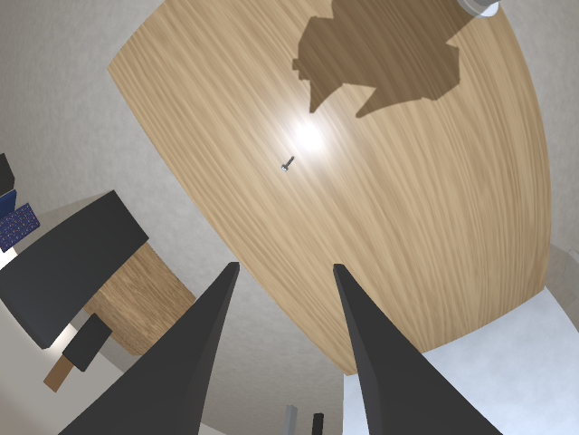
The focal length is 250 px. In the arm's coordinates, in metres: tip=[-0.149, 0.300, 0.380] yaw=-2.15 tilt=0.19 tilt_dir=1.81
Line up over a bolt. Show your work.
Bolt: pixel (286, 166)
Spot straight below the gripper: (313, 147)
Offset right in the picture: about -0.042 m
Offset up in the picture: about -0.032 m
Picture right, in the arm's axes = (cos(yaw), sin(yaw)) = (cos(-2.15), sin(-2.15)) = (-0.547, -0.837)
Picture up, in the arm's axes = (-sin(yaw), cos(yaw)) = (0.837, -0.547)
Move = offset right * picture right + offset up * picture up = -0.042 * (-0.547, -0.837) + (-0.032) * (0.837, -0.547) = (-0.004, 0.053) m
Goal = tip + move = (-0.149, 0.300) + (-0.004, 0.053) = (-0.153, 0.353) m
Length of the move = sqrt((-0.004)^2 + 0.053^2) = 0.053 m
Lined up already (within 0.02 m)? 0.053 >= 0.02, so no
